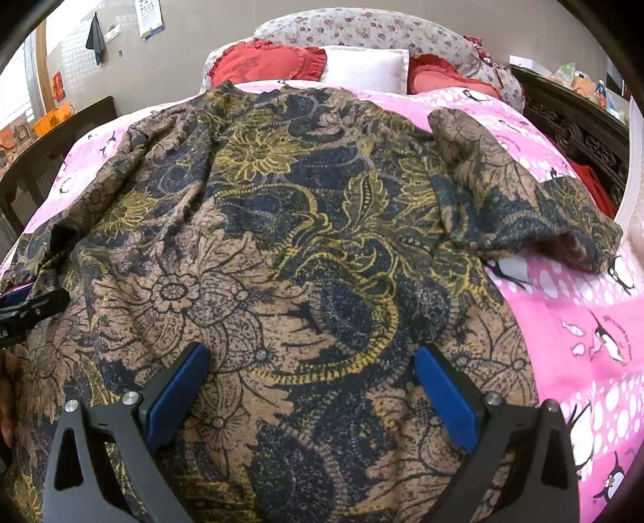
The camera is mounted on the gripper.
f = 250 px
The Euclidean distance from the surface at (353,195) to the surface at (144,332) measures 6.1 in.
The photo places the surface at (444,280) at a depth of 4.4 in.
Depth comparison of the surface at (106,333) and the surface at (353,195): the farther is the surface at (353,195).
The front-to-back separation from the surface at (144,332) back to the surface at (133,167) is 3.8 in.
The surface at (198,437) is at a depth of 3.2 in.
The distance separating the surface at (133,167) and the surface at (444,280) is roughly 12.3 in.
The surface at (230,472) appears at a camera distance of 2.9 in.
